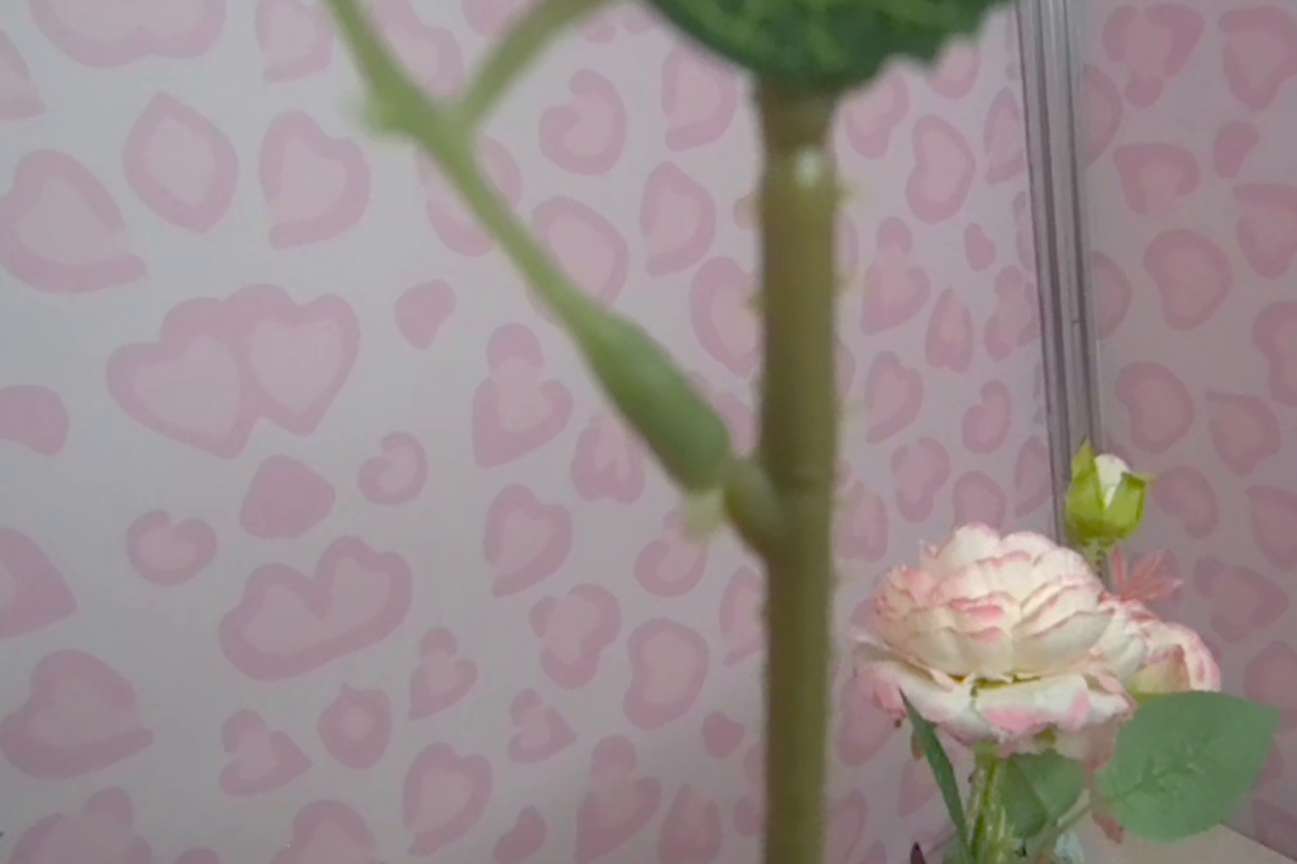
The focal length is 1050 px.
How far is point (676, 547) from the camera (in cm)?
71.0
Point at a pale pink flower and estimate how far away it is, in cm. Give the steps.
Position in the image: (991, 617)
Endpoints: (974, 526), (1000, 744)
Apparent size = sqrt((1000 - 974)^2 + (744 - 526)^2) = 220 px
Real size ≈ 5.1 cm
Distance = focal length * real size / apparent size = 1050 * 5.1 / 220 = 24.3 cm
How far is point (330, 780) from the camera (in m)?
0.600
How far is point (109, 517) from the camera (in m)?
0.523
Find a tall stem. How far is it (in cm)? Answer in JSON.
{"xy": [794, 117], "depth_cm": 5.8}
